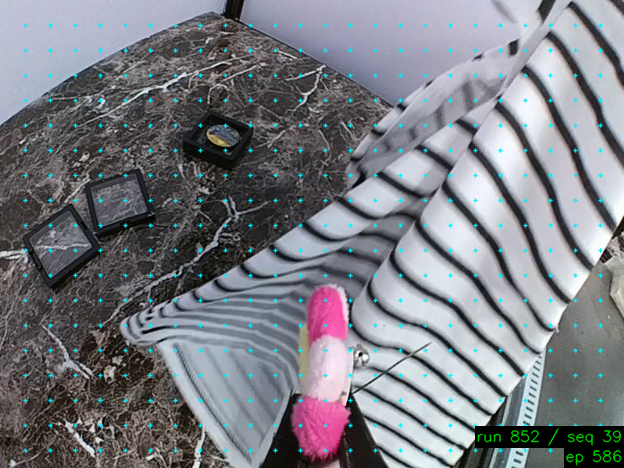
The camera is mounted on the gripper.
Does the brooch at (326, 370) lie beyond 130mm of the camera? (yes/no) No
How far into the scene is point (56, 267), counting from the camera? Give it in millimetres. 261mm
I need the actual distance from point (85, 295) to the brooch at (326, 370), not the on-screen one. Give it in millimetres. 297mm
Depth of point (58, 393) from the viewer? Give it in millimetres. 216mm
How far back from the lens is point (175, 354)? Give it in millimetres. 266mm
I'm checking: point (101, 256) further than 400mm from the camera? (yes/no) No
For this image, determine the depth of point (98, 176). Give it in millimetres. 336mm
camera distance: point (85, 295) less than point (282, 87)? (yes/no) Yes
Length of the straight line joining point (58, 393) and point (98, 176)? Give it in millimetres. 241mm
